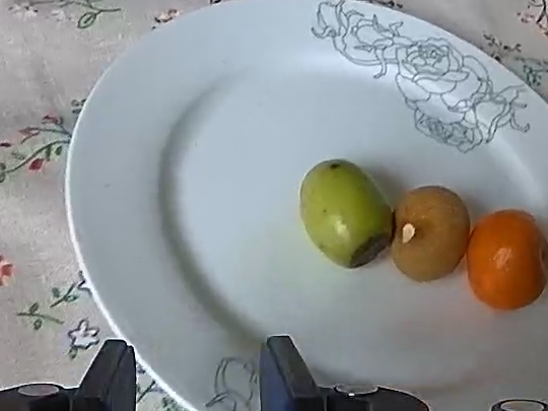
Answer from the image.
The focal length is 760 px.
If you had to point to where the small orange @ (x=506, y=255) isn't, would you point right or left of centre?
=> Left
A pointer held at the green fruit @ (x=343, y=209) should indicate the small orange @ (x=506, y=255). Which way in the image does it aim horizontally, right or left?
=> Right
